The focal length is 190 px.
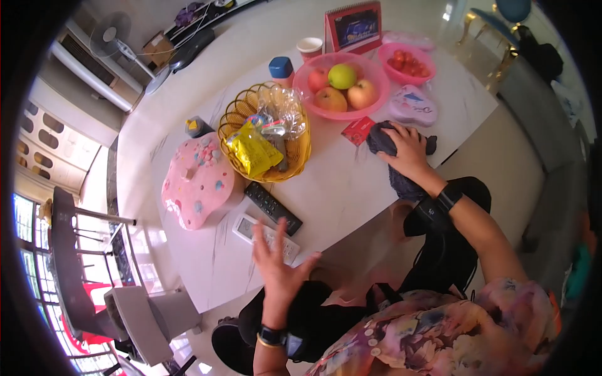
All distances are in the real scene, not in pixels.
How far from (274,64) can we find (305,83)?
96 mm

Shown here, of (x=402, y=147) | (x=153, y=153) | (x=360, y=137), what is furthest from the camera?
(x=153, y=153)

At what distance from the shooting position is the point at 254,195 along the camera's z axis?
0.420 meters

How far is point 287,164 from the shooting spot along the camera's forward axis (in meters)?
0.414

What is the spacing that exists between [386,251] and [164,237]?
0.778 metres

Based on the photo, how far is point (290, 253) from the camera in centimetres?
36.7

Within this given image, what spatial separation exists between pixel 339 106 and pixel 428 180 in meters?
0.247

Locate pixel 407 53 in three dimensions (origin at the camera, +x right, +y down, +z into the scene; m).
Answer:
(0.312, -0.424, 0.435)

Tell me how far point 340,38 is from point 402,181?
41.7 cm

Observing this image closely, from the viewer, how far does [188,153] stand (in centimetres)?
39.6

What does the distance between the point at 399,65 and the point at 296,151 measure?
15.25 inches

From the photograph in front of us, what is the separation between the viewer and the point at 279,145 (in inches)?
16.41

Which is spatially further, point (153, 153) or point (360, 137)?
point (153, 153)

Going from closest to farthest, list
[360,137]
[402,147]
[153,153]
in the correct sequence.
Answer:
1. [402,147]
2. [360,137]
3. [153,153]

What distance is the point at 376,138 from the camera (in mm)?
374

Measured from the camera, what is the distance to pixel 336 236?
0.389 metres

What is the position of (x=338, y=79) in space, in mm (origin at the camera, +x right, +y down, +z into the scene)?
(65, -235, 368)

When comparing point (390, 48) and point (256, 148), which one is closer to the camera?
point (256, 148)

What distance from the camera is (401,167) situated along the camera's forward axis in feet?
1.167

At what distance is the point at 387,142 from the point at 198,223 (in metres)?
0.432

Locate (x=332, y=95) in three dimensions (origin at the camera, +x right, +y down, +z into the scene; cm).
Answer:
(5.3, -20.6, 39.2)

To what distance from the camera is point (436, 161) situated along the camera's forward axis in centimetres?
38.8
